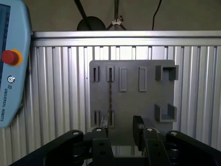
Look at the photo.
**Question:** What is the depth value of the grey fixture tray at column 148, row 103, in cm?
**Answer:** 34 cm

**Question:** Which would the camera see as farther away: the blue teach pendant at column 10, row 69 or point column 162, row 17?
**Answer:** Point column 162, row 17

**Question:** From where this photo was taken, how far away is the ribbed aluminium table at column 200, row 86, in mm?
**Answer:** 337 mm

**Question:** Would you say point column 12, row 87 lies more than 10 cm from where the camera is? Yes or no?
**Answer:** Yes

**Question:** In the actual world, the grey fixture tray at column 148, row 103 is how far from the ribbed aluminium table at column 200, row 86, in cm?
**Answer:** 14 cm

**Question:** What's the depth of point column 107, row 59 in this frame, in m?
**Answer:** 0.33 m

